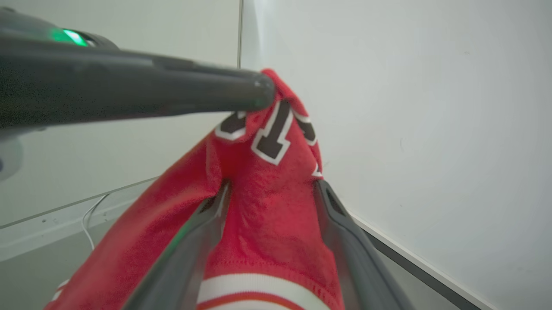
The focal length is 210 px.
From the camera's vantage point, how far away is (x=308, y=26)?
487mm

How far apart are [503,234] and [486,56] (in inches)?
11.84

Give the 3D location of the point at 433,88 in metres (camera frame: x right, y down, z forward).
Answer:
(0.278, -0.147, 0.357)

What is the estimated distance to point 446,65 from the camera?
0.334 m

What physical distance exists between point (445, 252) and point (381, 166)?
217mm

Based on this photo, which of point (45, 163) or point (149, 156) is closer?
point (45, 163)

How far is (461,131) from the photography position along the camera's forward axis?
348 mm

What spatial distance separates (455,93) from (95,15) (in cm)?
67.9

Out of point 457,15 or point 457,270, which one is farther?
point 457,270

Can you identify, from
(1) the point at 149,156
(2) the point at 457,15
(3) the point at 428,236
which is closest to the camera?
(2) the point at 457,15

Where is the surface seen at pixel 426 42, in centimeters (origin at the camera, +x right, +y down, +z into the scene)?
(25.9, -22.1, 34.4)

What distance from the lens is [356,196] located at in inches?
20.40

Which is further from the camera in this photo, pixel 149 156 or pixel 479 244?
pixel 149 156

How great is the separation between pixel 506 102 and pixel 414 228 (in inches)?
10.97

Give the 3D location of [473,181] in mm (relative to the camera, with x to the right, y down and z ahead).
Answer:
(351, 18, 357)

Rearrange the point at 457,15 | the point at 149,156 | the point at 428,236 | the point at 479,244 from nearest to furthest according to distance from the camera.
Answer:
the point at 457,15, the point at 479,244, the point at 428,236, the point at 149,156

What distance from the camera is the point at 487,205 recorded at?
1.152ft

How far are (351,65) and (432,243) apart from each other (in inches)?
16.30

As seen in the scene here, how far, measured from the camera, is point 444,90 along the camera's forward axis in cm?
34.7

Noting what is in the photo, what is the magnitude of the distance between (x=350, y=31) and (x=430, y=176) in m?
0.337

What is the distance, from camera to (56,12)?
0.347 metres

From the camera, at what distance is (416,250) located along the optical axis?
45.3 cm

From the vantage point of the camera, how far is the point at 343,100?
0.476m
